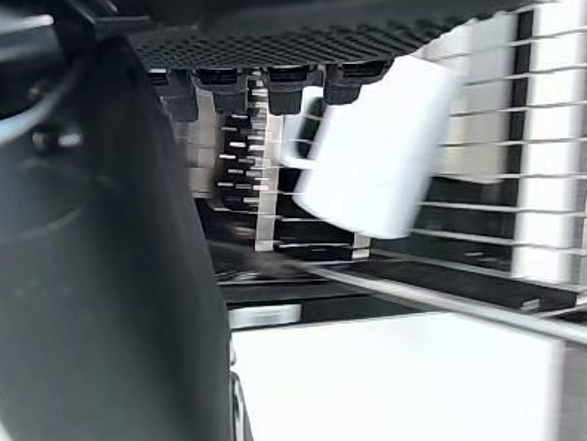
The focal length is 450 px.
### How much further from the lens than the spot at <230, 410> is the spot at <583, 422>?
around 61.6 cm

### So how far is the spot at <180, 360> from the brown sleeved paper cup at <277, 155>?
I can't see the brown sleeved paper cup here.

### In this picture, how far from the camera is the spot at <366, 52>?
around 8.3 cm

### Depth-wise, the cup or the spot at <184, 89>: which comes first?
the spot at <184, 89>

